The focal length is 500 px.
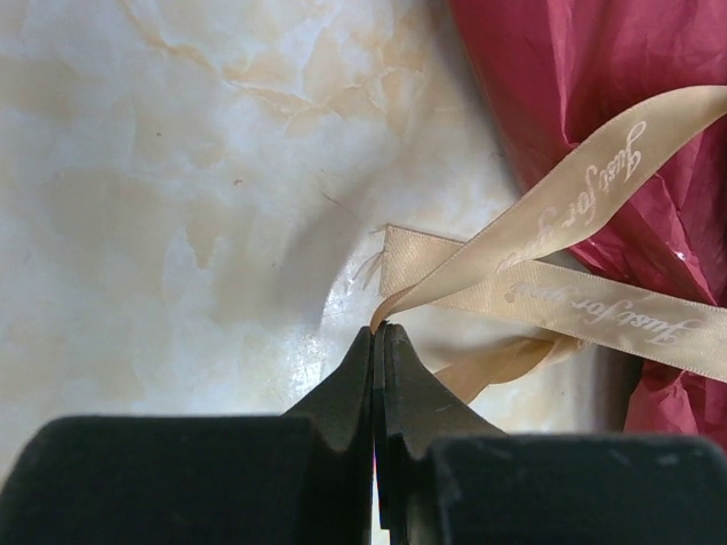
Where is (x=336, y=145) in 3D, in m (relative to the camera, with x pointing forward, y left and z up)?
(0.163, 0.009, 0.042)

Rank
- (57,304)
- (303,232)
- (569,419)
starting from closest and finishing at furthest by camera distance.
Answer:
(57,304)
(303,232)
(569,419)

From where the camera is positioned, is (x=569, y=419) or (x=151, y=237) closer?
(x=151, y=237)

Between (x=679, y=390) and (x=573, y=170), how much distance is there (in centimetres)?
12.0

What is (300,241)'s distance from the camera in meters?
0.17

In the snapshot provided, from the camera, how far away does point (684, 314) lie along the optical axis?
0.17 m

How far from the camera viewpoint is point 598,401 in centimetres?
25.1

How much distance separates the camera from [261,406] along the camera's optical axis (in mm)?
171

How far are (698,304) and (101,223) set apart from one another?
198 millimetres

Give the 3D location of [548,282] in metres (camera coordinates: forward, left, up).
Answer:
(0.189, -0.072, -0.004)

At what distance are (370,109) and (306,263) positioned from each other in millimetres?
56

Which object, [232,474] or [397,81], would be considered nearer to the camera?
[232,474]

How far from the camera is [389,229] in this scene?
0.18 m

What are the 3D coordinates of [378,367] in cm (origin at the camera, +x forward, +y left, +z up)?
(11.0, -0.3, -2.1)

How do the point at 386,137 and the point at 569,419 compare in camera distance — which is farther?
the point at 569,419

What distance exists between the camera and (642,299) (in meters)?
0.18

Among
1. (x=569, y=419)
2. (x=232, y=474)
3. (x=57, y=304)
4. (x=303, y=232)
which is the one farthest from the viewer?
(x=569, y=419)

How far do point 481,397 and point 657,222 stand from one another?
10.0cm

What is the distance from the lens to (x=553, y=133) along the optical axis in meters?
0.14

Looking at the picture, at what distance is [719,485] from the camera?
0.101 feet

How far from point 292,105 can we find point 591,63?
9.0 cm

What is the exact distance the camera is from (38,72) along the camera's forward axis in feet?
0.41

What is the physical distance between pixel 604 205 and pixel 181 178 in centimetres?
12.5
